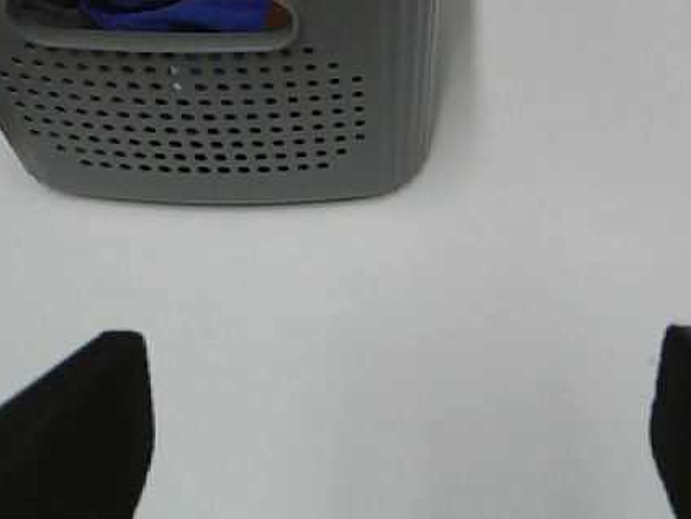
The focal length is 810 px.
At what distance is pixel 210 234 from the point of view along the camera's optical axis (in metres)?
0.45

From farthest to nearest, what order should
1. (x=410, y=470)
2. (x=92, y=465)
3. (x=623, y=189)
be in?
(x=623, y=189), (x=410, y=470), (x=92, y=465)

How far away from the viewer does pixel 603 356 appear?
0.40 metres

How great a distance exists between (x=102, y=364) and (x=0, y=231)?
394 millimetres

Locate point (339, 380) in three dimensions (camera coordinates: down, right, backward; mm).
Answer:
(58, -2, -399)

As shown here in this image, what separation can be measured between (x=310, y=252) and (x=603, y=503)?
0.19 m

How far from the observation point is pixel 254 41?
347 mm

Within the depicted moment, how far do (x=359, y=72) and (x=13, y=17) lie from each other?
14.8 cm

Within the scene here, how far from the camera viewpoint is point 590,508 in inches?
13.97

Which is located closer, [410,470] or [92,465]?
[92,465]

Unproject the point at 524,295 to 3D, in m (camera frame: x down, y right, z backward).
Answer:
(0.019, 0.093, -0.417)

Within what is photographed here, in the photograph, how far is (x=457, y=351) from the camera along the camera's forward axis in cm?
40.2

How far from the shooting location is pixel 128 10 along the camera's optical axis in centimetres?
44.3

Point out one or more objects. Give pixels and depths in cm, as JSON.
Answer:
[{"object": "grey basket", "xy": [233, 118], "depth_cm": 39.1}]

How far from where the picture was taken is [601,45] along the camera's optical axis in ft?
1.72

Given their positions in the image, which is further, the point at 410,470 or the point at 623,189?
the point at 623,189

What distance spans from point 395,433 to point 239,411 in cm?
7.4

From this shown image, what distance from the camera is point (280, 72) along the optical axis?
364 mm
